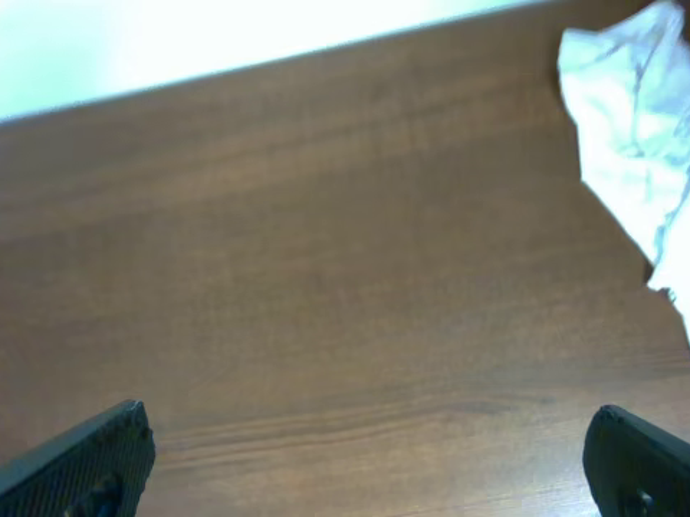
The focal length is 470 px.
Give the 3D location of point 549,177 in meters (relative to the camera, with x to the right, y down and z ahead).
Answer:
(0.211, -0.084, 0.469)

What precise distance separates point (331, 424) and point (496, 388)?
0.523 feet

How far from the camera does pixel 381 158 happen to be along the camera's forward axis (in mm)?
497

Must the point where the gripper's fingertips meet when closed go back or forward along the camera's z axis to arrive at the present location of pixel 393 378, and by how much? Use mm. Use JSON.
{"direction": "forward", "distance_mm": 351}

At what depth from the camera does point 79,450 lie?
2.93 inches

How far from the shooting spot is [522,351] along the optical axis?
0.436 meters

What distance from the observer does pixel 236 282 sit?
1.599ft

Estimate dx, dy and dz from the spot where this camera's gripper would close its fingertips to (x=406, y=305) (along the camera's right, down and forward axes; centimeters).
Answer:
(5.6, 1.2, 36.5)

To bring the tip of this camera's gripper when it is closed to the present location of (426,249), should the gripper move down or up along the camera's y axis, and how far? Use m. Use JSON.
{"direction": "up", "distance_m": 0.044}

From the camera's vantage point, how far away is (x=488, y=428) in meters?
0.424

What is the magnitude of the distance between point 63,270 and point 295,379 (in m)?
0.282

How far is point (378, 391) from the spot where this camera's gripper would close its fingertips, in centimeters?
36.3

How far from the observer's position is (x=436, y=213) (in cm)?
47.7

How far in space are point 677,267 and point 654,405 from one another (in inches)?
5.13

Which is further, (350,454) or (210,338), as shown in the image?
(210,338)

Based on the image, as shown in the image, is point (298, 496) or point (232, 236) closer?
point (298, 496)

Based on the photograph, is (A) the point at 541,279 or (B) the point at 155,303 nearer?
(A) the point at 541,279

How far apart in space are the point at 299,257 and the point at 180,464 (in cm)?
22.9

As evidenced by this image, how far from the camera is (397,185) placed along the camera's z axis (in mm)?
488

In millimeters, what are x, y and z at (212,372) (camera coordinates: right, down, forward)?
(-131, 113, 470)

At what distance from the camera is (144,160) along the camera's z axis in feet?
1.751

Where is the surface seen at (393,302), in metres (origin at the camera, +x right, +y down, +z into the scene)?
(0.048, 0.043, 0.462)

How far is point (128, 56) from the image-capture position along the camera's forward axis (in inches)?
19.90

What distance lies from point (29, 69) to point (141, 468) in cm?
55.6

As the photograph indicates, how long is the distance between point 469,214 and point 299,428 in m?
0.269
